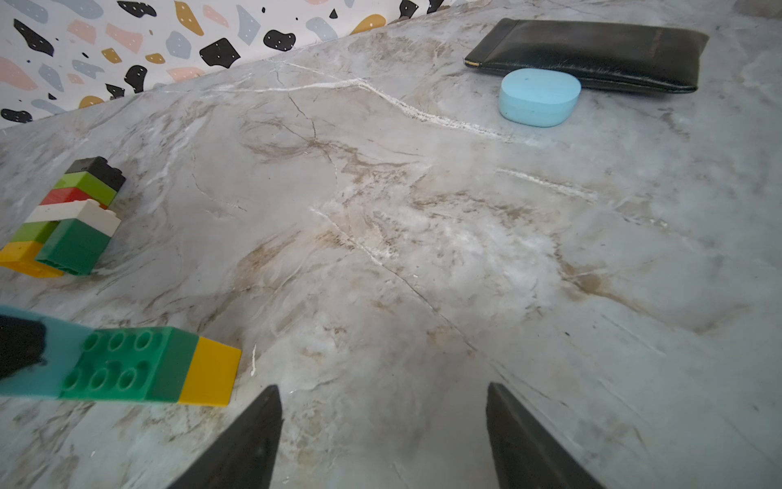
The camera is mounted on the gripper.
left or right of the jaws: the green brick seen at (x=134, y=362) left
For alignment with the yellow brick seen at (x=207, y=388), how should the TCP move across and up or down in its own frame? left 10.3 centimeters, down 5.2 centimeters
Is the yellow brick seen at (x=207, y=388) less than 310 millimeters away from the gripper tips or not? yes
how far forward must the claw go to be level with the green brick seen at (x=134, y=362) 3.1 centimeters
